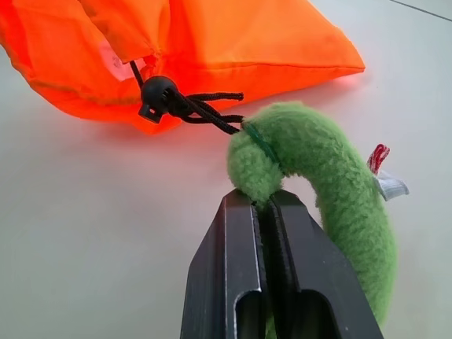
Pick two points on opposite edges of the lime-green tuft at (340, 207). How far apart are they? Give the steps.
Physical size ≈ 5.9 cm
Edges: (248, 119), (395, 260)
Size in pixels = √((395 - 248)² + (260 - 119)²) = 204 px
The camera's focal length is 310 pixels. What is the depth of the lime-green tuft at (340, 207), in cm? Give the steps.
Distance = focal length · physical size / size in pixels = 310 · 5.9 / 204 = 9.0 cm
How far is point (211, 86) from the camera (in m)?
0.165
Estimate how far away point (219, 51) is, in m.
0.163
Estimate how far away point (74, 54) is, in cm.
16.0
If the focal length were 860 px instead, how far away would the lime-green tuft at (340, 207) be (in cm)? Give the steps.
Distance = focal length · physical size / size in pixels = 860 · 5.9 / 204 = 24.9 cm
